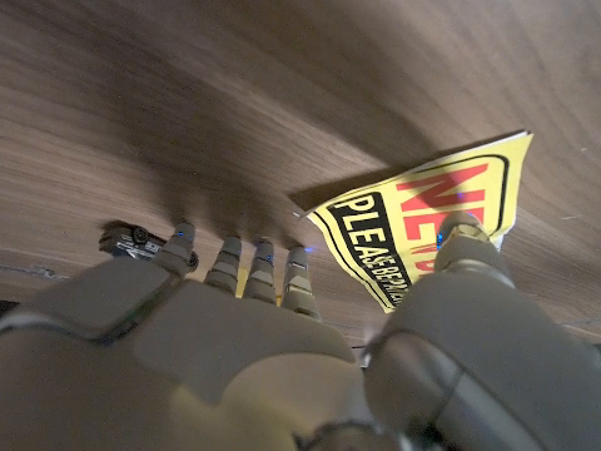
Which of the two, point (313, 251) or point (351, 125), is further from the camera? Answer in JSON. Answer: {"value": "point (313, 251)"}
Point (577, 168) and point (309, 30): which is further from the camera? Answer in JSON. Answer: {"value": "point (577, 168)"}
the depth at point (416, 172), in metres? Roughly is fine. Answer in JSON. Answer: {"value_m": 0.13}
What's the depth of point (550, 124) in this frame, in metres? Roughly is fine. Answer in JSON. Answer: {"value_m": 0.11}
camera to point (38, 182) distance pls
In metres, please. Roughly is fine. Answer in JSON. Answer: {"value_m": 0.15}
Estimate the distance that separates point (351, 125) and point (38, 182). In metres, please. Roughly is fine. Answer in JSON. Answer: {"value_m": 0.17}
